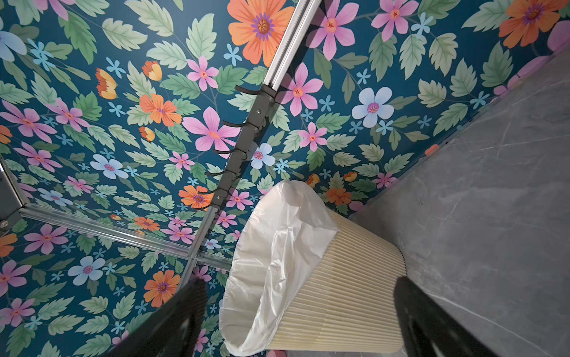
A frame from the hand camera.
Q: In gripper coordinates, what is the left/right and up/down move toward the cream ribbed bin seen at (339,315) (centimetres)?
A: It's 7 centimetres right and 22 centimetres down in the gripper's frame.
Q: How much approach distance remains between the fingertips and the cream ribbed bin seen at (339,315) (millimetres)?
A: It's 119 millimetres.
